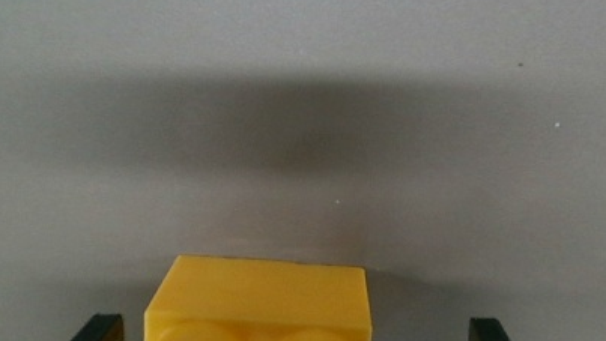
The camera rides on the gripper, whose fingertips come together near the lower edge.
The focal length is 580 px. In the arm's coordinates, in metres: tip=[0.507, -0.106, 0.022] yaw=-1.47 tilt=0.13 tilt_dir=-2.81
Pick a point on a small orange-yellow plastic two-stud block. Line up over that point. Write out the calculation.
Small orange-yellow plastic two-stud block: pixel (259, 337)
Spot straight below the gripper: (298, 330)
Gap right in the picture ~ -0.011 m
Gap up in the picture ~ -0.002 m
Picture right, in the arm's axes = (cos(yaw), sin(yaw)) = (cos(-1.47), sin(-1.47)) = (0.101, -0.995)
Picture up, in the arm's axes = (-sin(yaw), cos(yaw)) = (0.995, 0.101)
Move = gap right * picture right + gap up * picture up = -0.011 * (0.101, -0.995) + (-0.002) * (0.995, 0.101) = (-0.003, 0.011) m
Target = tip + move = (0.507, -0.106) + (-0.003, 0.011) = (0.504, -0.095) m
Length of the move = sqrt((-0.003)**2 + 0.011**2) = 0.011 m
Lined up to begin with (within 0.02 m)? 0.011 < 0.02, so yes
